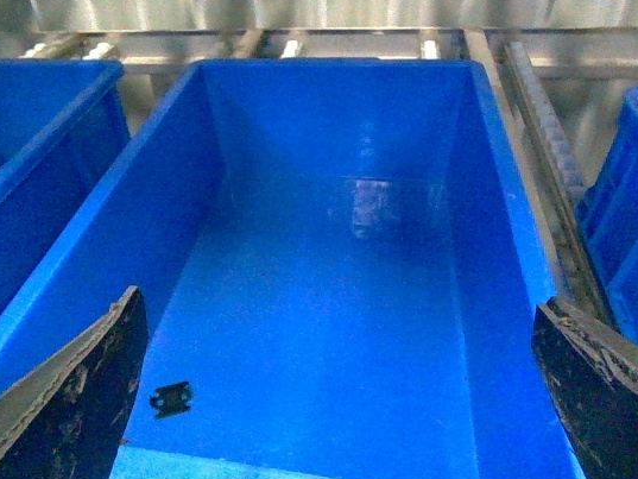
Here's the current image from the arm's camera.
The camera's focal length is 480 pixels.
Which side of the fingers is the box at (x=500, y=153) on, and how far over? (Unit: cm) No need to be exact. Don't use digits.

Right eighteen centimetres

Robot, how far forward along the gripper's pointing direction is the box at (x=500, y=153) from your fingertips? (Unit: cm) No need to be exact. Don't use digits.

Thirty-four centimetres

